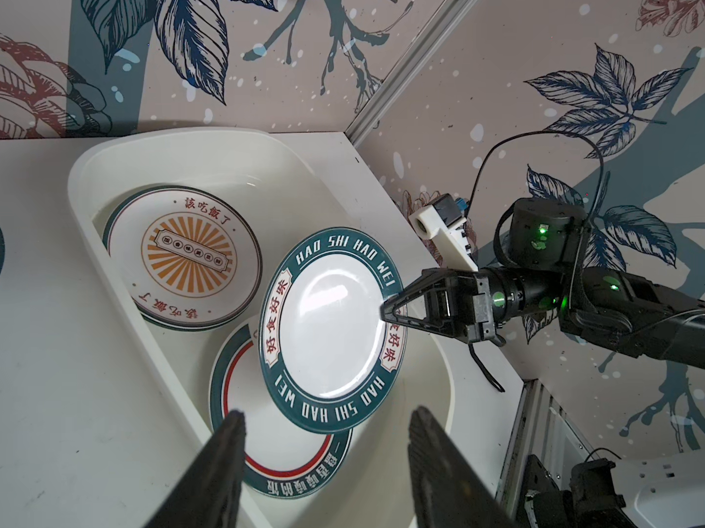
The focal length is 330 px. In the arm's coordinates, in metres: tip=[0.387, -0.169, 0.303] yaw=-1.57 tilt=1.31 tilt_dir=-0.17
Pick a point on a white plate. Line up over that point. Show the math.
White plate: at (294, 458)
Where the gripper would land: (131, 527)
Offset right in the image ~ 0.141 m
Offset up in the image ~ 0.062 m
Image right, in the arm's axes = (cos(yaw), sin(yaw)) = (cos(-1.57), sin(-1.57)) = (0.001, -1.000)
Image up, in the arm's axes = (-sin(yaw), cos(yaw)) = (1.000, 0.001)
Move = offset right * image right + offset up * image up = 0.141 * (0.001, -1.000) + 0.062 * (1.000, 0.001) = (0.062, -0.141) m
Goal = tip + move = (0.387, -0.169) + (0.062, -0.141) = (0.449, -0.310) m
Distance to move = sqrt(0.062**2 + (-0.141)**2) = 0.154 m
Lined up before the move (within 0.02 m)? 0.154 >= 0.02, so no
